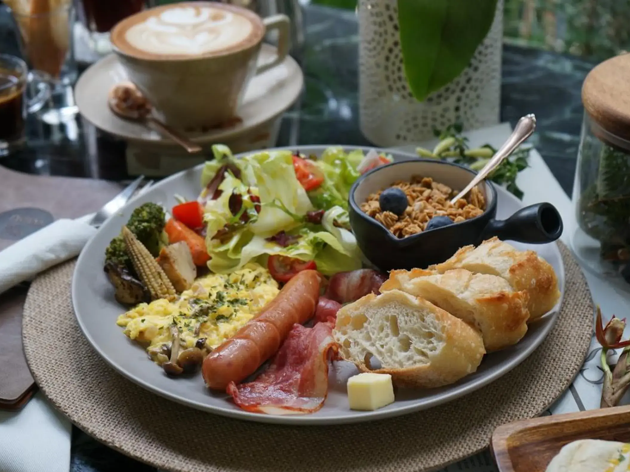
What's the camera's distance to the gray oval plate? Answer in a sentence. The z-distance from the camera to the gray oval plate is 0.700 m.
Does the black ceramic bowl with handle @ (445, 236) or the white saucer sit farther from the camera? Answer in a sentence. Comparing the white saucer and the black ceramic bowl with handle @ (445, 236), the more distant object is the white saucer.
Roughly how long would you say the white saucer is? Answer in a sentence. Measured along its longest side, the white saucer is about 0.175 m.
